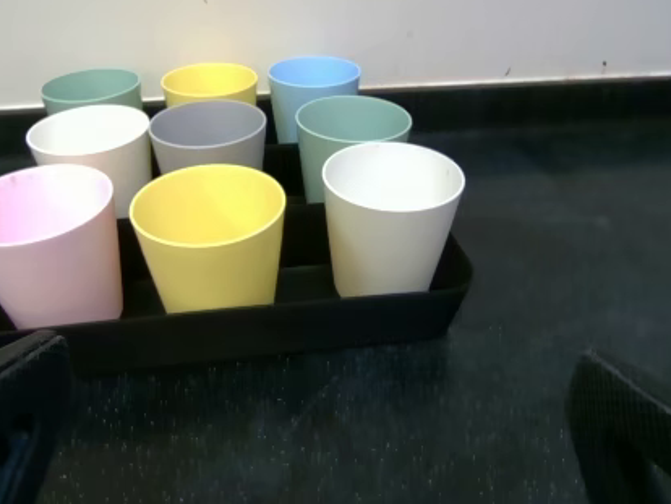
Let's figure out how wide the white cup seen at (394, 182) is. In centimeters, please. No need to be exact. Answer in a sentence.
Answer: The real width of the white cup seen at (394, 182) is roughly 6 centimeters.
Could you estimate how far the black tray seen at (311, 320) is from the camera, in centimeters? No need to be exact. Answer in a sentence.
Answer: The camera sees the black tray seen at (311, 320) at a depth of 27 centimeters.
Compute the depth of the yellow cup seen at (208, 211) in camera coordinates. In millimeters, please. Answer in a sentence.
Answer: Measured from the camera, the yellow cup seen at (208, 211) is 301 millimeters away.
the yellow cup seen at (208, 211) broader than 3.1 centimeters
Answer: yes
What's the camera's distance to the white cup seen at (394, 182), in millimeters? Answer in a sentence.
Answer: The white cup seen at (394, 182) sits 305 millimeters from the camera.
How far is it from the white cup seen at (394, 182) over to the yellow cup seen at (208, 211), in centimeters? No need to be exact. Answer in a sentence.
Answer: The Euclidean distance from the white cup seen at (394, 182) to the yellow cup seen at (208, 211) measures 11 centimeters.
